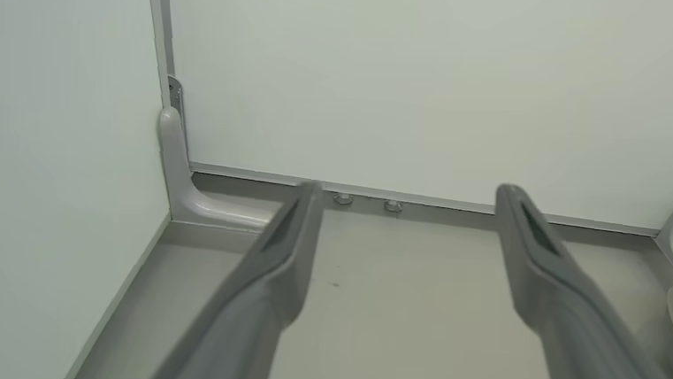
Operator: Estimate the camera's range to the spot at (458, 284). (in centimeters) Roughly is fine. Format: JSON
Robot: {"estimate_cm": 74}
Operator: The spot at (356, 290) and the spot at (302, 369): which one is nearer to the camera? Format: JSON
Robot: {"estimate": "spot at (302, 369)"}
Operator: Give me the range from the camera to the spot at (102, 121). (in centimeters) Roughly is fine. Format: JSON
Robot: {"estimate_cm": 47}
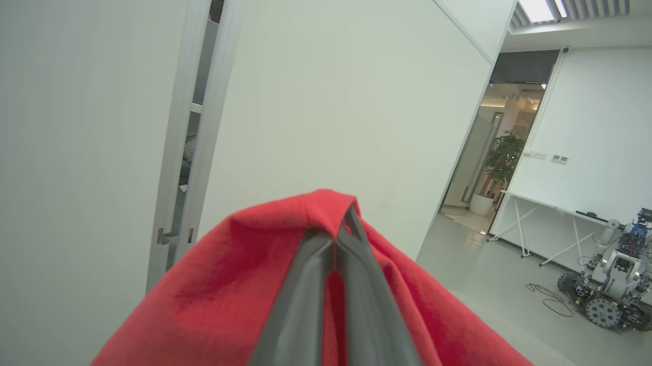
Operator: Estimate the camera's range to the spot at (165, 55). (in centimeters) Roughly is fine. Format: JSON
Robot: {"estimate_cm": 42}
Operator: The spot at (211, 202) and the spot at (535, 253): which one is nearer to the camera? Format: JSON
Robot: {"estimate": "spot at (211, 202)"}
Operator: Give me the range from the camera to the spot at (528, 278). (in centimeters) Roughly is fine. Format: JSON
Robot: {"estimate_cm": 230}
